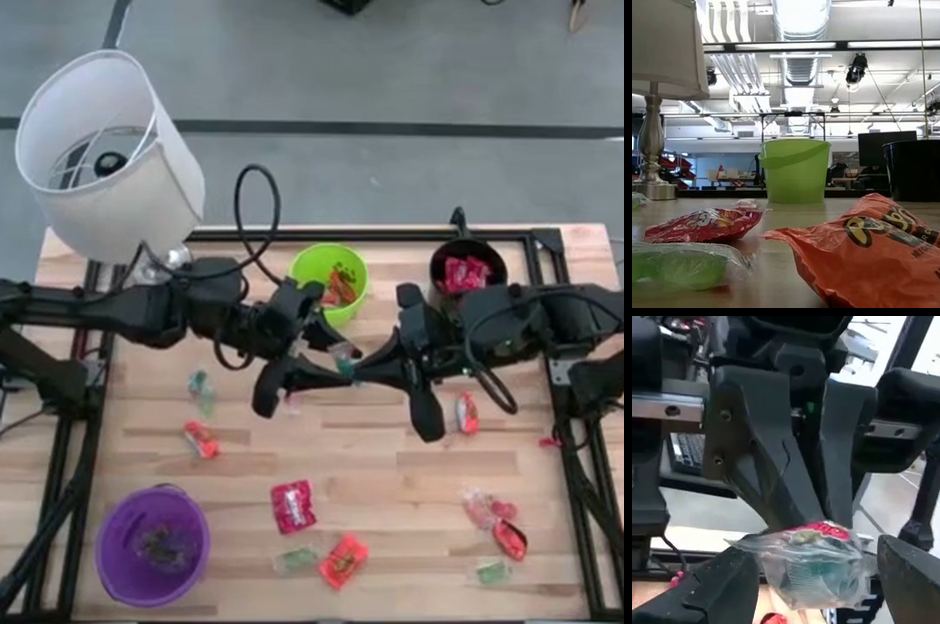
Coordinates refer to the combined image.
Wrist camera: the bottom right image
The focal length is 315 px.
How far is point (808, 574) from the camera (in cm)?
9.1
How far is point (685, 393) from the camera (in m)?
0.14
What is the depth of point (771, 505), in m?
0.12
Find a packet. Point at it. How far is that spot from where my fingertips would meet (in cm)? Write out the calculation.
Where the fingertips would meet: at (820, 548), depth: about 11.0 cm
Packet: at (813, 569), depth: about 9.1 cm
Ahead = object depth - fingertip depth = 9.1 - 11.0 = -1.9 cm
Right of the fingertips: about -0.4 cm
Down from the fingertips: about 0.3 cm
Distance = sqrt(ahead^2 + right^2 + down^2) = sqrt((-1.9)^2 + (-0.4)^2 + 0.3^2) = 2.0 cm
